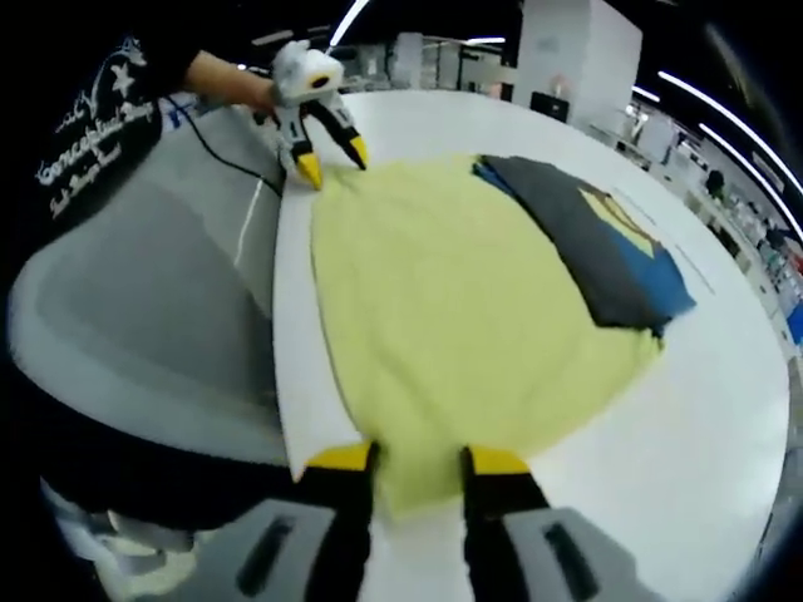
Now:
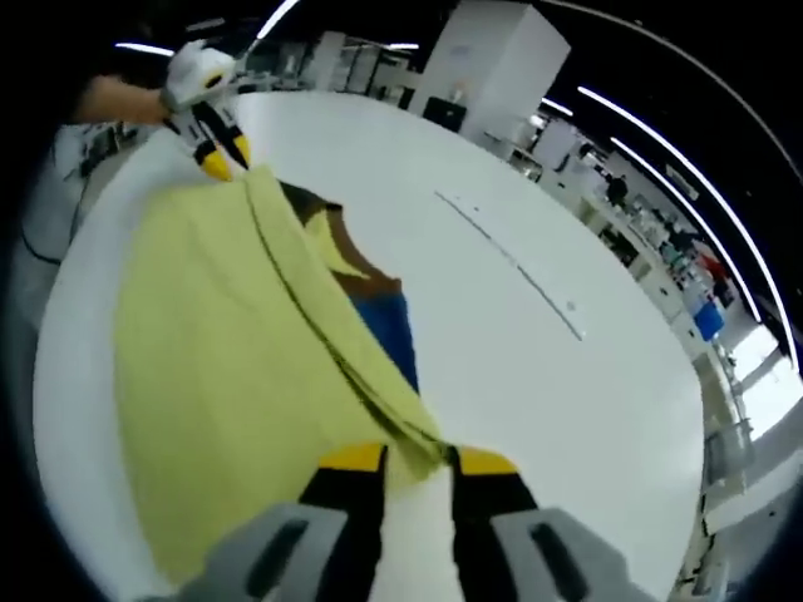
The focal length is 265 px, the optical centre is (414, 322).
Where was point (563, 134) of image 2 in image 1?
[662, 126]
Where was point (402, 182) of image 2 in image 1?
[590, 176]
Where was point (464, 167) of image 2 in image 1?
[611, 165]
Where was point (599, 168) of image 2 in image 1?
[694, 157]
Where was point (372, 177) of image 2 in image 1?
[570, 170]
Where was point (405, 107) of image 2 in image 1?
[510, 101]
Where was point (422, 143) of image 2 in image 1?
[570, 142]
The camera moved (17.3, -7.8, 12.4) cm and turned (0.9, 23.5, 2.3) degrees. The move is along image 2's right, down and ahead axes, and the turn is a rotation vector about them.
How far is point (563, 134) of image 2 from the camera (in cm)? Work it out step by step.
Match in image 1: (662, 126)
Lens distortion: too large to triangulate
Depth by eye ≈ 155.5 cm
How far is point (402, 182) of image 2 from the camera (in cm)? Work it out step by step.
Match in image 1: (590, 176)
Lens distortion: too large to triangulate
Depth by eye ≈ 36.0 cm
